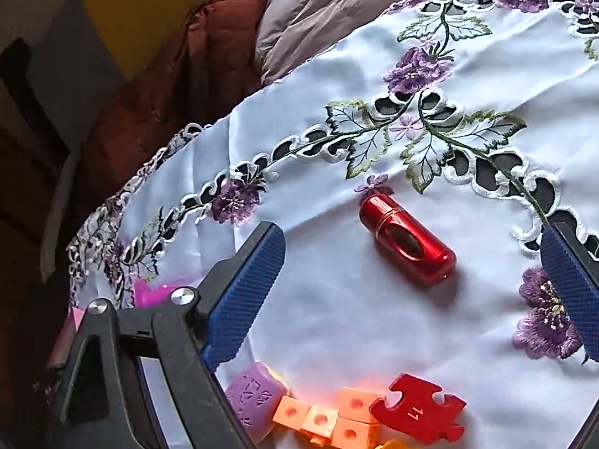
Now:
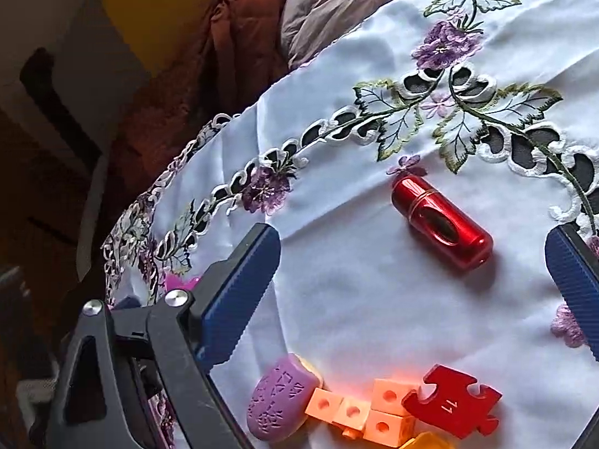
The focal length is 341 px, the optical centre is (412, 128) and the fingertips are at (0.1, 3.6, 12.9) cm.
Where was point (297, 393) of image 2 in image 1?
[264, 401]
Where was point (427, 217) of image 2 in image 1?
[394, 234]
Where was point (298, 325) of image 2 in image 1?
[266, 335]
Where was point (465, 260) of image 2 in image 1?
[429, 275]
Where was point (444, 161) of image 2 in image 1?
[411, 181]
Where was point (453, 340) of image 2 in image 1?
[417, 351]
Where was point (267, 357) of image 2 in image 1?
[234, 366]
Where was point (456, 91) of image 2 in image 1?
[425, 115]
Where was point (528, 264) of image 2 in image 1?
[489, 280]
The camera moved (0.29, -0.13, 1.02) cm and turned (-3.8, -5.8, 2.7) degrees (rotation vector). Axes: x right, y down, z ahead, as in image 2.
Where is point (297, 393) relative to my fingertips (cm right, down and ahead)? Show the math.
Match in image 1: (264, 401)
Lens distortion: too large to triangulate
Depth by eye ≈ 14.8 cm
Right of the camera ≈ -6.9 cm
Down from the camera ≈ 15.8 cm
Offset = (right, down, depth) − fingertips = (-6.9, 15.8, 14.8) − (0.1, 3.6, 12.9) = (-7.0, 12.2, 1.9) cm
Between the fingers? no
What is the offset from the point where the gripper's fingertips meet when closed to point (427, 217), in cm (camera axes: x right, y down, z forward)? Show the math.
Match in image 1: (394, 234)
Lens distortion: small
Corrected for the turn = (394, 234) rotated by (3.8, 5.8, -2.7) degrees = (433, 210)
Disparity in y = 210 − 217 = -7 px, too small to triangulate
Depth by eye ≈ 18.9 cm
Right of the camera ≈ 0.9 cm
Down from the camera ≈ 5.1 cm
Offset = (right, down, depth) − fingertips = (0.9, 5.1, 18.9) − (0.1, 3.6, 12.9) = (0.8, 1.5, 6.0) cm
Between the fingers? no
